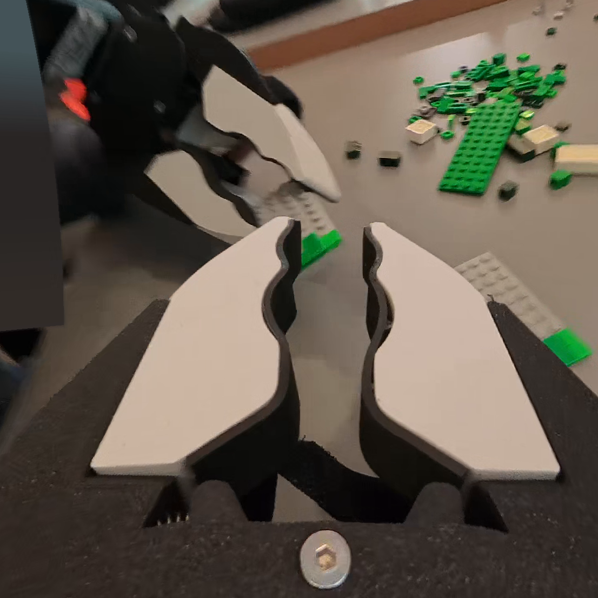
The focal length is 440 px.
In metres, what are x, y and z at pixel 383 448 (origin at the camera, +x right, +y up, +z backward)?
(0.014, -0.024, -0.073)

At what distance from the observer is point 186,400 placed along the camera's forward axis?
76 millimetres

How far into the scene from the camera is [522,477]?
2.45 inches

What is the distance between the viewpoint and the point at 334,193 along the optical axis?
222mm

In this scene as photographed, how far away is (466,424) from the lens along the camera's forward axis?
0.07 metres

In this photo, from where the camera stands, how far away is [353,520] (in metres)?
0.19

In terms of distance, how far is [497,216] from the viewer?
10.64 inches

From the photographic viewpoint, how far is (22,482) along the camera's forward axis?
66 mm

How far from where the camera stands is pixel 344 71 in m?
0.46

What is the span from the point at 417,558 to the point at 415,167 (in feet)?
1.02

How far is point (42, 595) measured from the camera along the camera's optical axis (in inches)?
2.05

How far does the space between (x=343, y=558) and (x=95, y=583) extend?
0.03 m

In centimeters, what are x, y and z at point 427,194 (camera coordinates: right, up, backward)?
(9.4, 7.7, -30.1)

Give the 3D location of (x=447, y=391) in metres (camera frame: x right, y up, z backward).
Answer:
(0.026, -0.015, -0.074)

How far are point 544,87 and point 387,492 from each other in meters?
0.33
